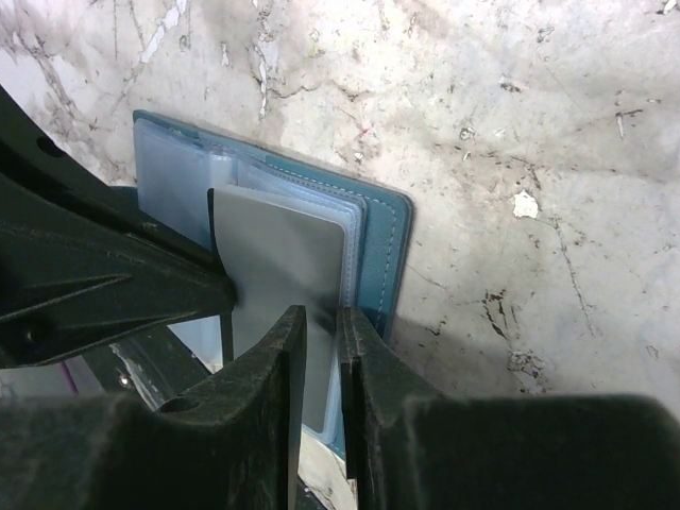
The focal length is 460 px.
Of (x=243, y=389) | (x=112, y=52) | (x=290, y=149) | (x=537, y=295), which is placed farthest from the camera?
(x=112, y=52)

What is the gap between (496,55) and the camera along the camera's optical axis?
0.346 feet

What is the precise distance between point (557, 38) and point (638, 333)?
0.065m

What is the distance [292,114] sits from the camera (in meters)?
0.156

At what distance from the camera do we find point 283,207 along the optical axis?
0.498 ft

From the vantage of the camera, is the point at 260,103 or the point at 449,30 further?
the point at 260,103

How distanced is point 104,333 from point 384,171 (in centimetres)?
11.8

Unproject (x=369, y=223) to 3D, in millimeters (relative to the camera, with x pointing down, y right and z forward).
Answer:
(-9, 9, 137)

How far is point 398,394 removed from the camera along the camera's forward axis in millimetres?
77

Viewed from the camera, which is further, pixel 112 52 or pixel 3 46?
pixel 3 46

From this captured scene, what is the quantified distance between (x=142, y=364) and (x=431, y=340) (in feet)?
0.751

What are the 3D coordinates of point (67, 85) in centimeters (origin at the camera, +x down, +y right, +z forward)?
(-10.6, -17.1, 28.8)

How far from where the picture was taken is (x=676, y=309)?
0.091 metres

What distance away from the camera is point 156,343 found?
0.276m

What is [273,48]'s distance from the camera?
15.5 centimetres

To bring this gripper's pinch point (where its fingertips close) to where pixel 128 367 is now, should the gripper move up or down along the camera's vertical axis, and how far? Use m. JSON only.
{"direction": "down", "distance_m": 0.056}

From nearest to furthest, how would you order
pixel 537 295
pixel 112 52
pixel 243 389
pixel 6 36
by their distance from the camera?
pixel 243 389 < pixel 537 295 < pixel 112 52 < pixel 6 36

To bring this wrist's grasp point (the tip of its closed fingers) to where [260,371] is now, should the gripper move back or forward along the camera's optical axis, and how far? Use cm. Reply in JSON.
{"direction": "back", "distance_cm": 6.0}

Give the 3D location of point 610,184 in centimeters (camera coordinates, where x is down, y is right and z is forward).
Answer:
(-1.5, 5.7, 9.5)

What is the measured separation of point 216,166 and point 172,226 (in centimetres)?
4.6

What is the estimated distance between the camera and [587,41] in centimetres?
9.3

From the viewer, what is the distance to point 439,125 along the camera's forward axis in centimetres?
11.9

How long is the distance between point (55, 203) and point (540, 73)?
0.493 feet

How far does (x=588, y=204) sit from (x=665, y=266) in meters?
0.019

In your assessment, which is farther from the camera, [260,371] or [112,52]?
[112,52]

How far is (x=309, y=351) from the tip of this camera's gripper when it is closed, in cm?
2.2

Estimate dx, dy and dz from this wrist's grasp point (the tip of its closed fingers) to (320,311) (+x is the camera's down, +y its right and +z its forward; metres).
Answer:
(0.000, -0.002, 0.006)
